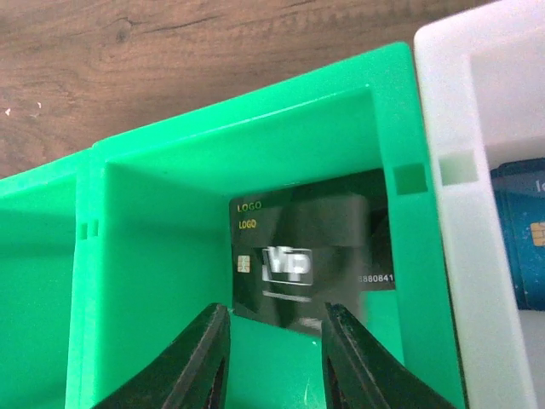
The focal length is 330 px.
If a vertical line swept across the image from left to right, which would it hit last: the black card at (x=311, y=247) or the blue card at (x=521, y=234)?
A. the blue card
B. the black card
A. the blue card
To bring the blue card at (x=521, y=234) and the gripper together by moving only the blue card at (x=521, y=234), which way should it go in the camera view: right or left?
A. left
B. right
A. left
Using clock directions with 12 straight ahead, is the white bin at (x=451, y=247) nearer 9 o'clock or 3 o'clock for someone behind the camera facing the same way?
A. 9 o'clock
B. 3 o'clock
B. 3 o'clock
